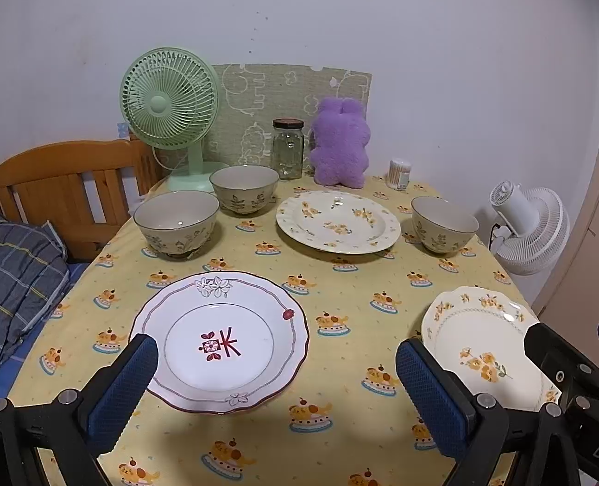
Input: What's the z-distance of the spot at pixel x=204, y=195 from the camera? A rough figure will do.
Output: 0.42m.
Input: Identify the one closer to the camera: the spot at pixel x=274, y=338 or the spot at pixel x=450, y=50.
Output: The spot at pixel x=274, y=338, I think.
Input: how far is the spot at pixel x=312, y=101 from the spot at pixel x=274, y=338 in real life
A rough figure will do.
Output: approx 0.59m
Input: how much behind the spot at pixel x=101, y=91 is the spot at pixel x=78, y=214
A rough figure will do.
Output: Depth difference is 0.19m.
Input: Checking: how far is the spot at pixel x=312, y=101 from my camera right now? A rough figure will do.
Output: I'd say 0.66m.
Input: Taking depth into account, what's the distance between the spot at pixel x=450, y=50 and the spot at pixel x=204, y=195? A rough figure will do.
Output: 0.74m or so.
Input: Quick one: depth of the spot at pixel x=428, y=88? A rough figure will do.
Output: The camera is 0.63m from the spot at pixel x=428, y=88.
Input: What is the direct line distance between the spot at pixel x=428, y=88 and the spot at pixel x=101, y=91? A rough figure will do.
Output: I get 0.90m.
